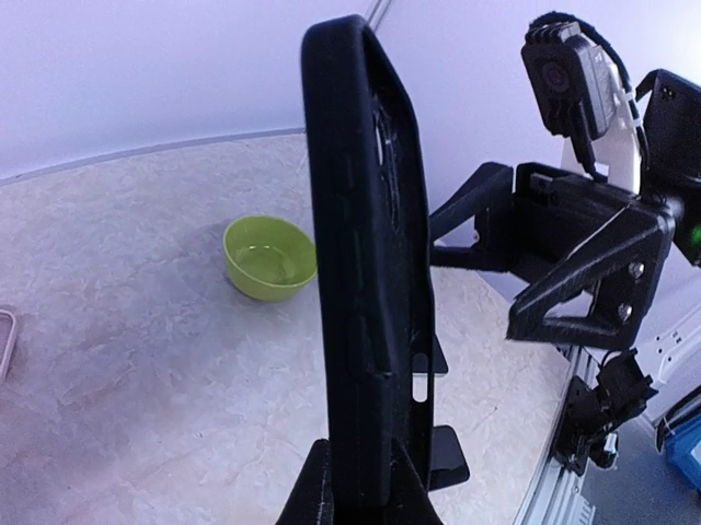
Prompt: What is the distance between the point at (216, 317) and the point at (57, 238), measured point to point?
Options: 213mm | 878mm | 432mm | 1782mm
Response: 213mm

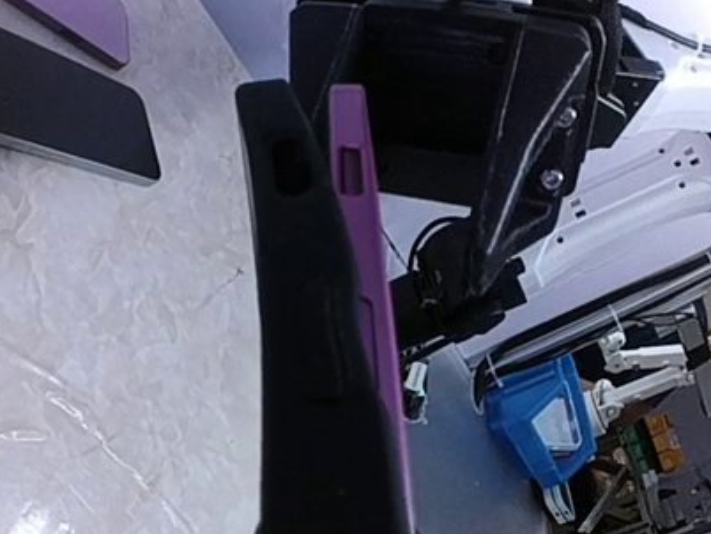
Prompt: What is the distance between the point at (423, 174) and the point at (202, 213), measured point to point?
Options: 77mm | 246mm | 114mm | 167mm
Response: 246mm

